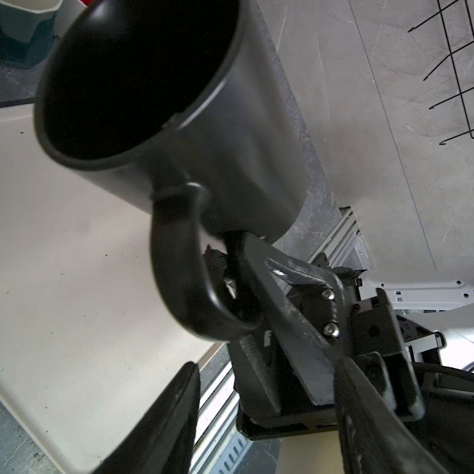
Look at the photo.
Along the image's vertical axis, the black mug at (201, 150) is displaced from the dark teal mug at (4, 30) in this direction: down.
Which way the black mug at (201, 150) moves to reach the dark teal mug at (4, 30), left or right in the image: left.
Along the camera's depth axis, the dark teal mug at (4, 30) relative to the black mug at (201, 150) is farther.
